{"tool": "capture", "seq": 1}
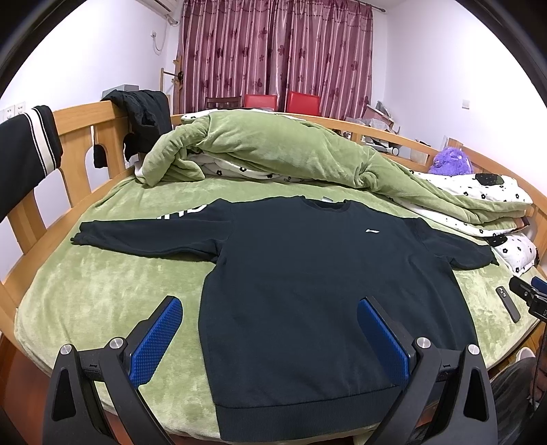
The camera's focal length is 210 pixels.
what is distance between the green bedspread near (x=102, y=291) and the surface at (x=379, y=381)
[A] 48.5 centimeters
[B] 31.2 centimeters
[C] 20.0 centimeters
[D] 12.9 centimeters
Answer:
A
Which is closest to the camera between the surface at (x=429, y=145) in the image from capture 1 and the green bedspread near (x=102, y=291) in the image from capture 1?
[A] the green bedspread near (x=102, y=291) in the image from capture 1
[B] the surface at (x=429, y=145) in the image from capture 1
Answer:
A
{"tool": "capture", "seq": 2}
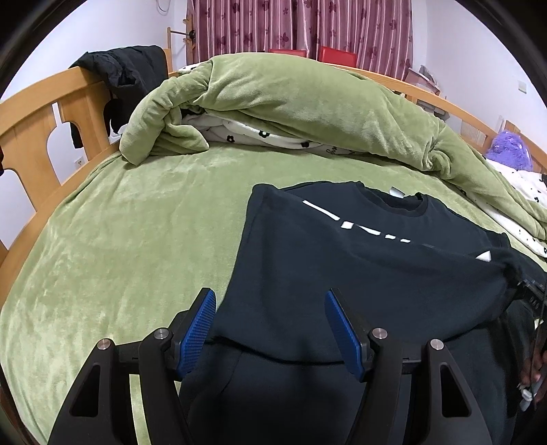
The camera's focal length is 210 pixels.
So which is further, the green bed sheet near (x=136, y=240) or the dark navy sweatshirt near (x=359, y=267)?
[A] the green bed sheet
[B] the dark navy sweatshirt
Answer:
A
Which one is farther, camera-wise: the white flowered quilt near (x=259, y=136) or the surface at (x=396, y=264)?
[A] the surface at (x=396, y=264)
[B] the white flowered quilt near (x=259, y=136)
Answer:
B
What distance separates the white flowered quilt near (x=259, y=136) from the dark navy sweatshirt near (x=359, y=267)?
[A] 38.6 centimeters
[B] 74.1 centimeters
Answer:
A
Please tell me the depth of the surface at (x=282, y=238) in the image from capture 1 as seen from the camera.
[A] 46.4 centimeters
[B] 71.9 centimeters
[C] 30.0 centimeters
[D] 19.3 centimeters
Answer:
A
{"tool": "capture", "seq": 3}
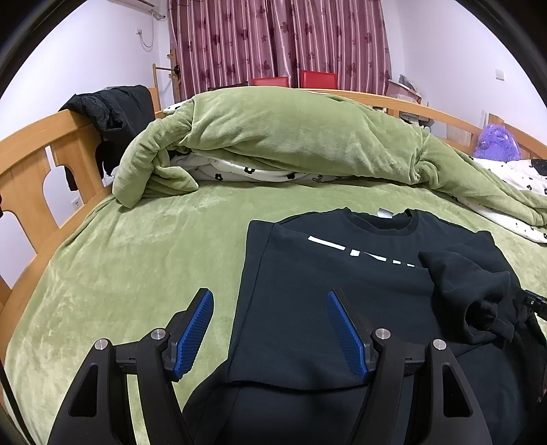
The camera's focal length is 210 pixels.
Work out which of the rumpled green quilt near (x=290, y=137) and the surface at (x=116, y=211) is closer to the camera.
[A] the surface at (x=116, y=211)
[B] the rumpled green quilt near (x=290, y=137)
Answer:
B
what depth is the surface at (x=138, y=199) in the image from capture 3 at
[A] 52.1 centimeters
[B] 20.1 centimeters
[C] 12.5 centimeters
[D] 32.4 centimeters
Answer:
A
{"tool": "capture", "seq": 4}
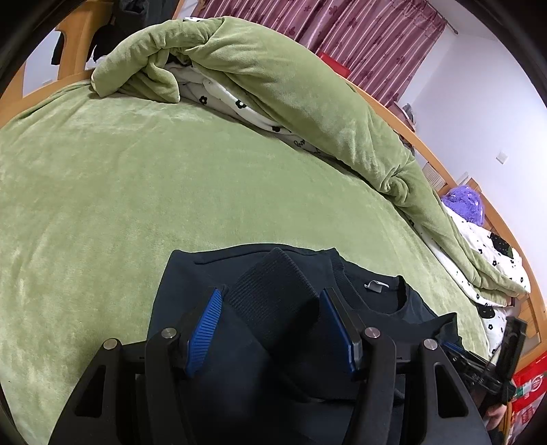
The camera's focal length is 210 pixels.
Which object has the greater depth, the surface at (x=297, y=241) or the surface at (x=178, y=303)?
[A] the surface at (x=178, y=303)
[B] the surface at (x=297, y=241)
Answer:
B
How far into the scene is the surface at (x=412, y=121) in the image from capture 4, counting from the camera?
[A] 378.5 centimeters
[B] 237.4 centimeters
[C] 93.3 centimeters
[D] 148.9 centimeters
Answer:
D
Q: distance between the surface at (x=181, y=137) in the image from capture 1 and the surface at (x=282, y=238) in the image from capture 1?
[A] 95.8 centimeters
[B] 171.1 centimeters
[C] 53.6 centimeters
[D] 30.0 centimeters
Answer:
C
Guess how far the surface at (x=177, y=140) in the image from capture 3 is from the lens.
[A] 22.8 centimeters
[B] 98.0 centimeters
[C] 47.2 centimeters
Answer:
C
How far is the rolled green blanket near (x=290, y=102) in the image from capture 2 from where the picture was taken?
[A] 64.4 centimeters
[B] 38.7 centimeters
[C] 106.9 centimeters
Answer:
B
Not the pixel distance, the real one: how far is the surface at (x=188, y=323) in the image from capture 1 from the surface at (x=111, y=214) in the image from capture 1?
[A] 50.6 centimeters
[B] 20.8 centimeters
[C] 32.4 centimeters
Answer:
A
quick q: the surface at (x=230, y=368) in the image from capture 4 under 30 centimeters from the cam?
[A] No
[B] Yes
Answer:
B
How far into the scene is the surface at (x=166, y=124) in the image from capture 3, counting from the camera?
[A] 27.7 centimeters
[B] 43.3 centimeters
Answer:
B
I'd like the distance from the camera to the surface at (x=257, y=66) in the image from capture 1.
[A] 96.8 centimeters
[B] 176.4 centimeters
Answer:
B
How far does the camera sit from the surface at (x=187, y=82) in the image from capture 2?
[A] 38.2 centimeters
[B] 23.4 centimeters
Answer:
A
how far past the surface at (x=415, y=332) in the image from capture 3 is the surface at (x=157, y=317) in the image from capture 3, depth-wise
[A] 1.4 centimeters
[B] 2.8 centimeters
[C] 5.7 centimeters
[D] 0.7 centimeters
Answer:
C
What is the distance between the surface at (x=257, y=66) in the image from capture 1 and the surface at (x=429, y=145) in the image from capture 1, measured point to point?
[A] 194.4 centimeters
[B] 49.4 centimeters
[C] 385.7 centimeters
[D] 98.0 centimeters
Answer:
A
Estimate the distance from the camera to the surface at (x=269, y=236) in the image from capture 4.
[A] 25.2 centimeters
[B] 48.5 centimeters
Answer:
A
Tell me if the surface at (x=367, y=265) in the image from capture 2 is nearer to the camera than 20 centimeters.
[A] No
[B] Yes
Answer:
A
